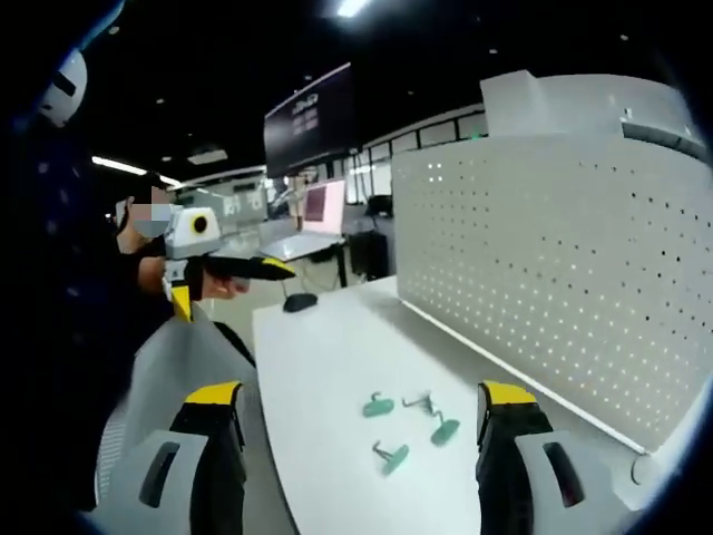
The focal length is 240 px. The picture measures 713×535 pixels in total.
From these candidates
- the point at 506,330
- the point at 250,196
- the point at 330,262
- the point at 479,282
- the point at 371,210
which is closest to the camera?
the point at 506,330

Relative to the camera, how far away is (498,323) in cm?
33.8

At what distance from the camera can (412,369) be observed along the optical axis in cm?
37.2

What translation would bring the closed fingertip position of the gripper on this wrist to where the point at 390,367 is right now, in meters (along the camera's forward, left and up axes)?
(0.257, -0.041, -0.104)

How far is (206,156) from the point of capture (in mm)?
3885

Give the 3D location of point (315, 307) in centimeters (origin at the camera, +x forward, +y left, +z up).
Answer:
(62.7, 12.0, -8.6)

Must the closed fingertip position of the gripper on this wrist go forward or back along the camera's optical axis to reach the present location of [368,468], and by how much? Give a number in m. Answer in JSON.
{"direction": "forward", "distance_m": 0.079}

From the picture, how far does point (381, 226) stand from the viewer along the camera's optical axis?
2.809 meters

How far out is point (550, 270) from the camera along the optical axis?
23.7 cm

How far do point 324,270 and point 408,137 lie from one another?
10.902 feet

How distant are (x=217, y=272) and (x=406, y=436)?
1.119ft

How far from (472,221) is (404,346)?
0.263 m

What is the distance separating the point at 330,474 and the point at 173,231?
1.170 feet

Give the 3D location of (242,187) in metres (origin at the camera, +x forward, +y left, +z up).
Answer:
(4.835, 2.804, 2.083)

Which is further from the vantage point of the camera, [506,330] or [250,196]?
[250,196]

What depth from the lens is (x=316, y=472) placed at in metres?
0.202

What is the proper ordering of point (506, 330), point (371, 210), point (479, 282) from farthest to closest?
point (371, 210), point (479, 282), point (506, 330)

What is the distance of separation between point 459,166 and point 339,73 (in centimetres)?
60.2

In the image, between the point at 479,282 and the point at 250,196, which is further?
the point at 250,196

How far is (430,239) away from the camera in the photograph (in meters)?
0.459

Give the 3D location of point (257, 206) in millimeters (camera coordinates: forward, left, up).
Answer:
(4872, 2336, 1567)

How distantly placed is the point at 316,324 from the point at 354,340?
4.54 inches

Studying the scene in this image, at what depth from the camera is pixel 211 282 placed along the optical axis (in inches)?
11.76

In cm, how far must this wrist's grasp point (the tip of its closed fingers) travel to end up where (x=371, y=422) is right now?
20.7

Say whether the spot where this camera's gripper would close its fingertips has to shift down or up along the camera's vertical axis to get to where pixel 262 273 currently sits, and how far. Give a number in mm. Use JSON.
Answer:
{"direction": "up", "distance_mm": 58}

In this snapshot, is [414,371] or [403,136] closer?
[414,371]

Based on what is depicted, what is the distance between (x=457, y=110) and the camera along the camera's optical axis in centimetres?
310.9
